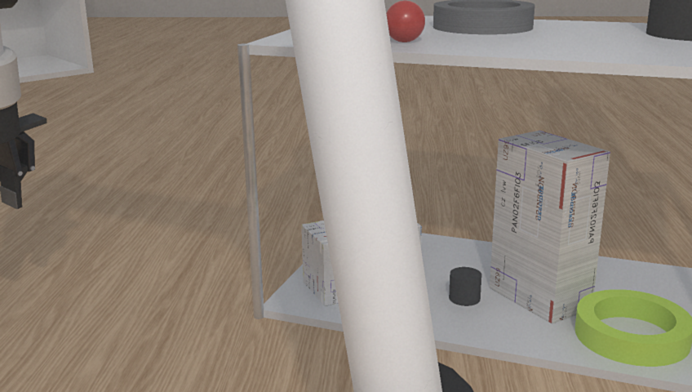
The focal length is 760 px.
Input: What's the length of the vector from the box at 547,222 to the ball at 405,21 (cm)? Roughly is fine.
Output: Roughly 24 cm
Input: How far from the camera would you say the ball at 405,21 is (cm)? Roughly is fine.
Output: Roughly 69 cm
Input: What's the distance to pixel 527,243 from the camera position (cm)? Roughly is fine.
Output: Roughly 78 cm
